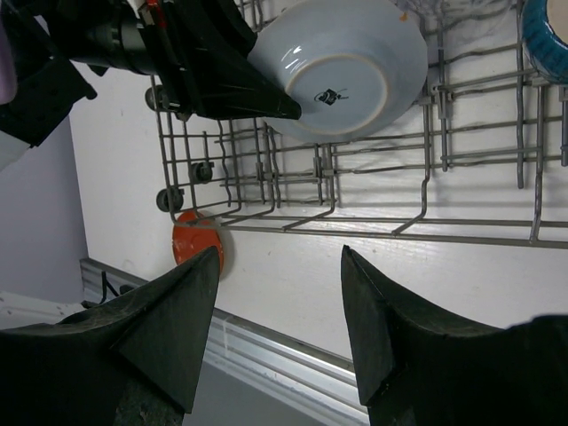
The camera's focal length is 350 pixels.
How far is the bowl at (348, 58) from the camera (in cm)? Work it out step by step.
Real span ≈ 13.1 cm
Edges: (260, 71), (427, 71)
Span in pixels = 427 − 260 = 167 px
Depth = focal length × real span / span in pixels = 350 × 13.1 / 167 = 27.5 cm
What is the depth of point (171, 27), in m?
0.230
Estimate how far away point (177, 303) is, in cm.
9.5
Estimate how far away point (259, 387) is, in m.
0.509
